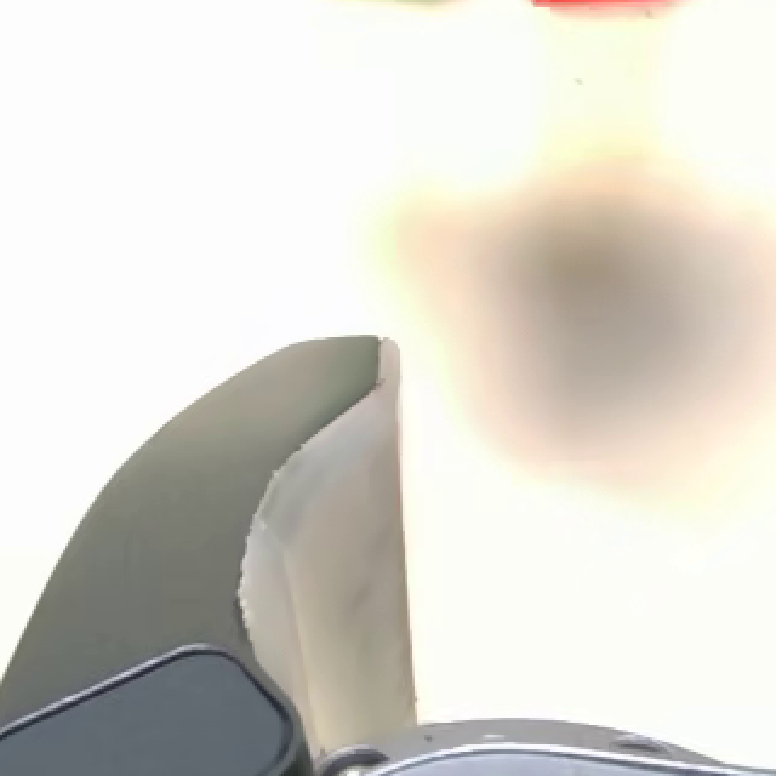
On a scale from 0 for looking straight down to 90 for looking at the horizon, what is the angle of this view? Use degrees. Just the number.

28

